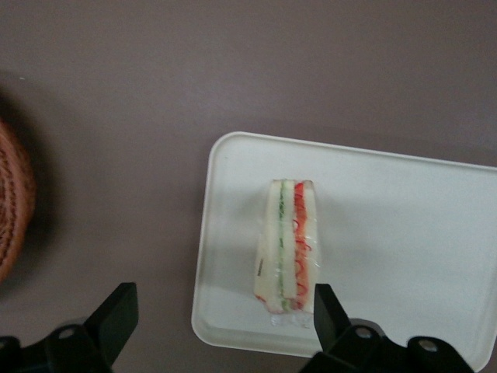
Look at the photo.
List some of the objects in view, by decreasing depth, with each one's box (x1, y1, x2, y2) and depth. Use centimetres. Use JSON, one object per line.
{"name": "white tray", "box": [192, 132, 497, 371], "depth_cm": 36.2}
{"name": "wrapped sandwich", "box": [254, 180, 320, 314], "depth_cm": 29.8}
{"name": "brown wicker basket", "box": [0, 118, 36, 282], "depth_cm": 29.4}

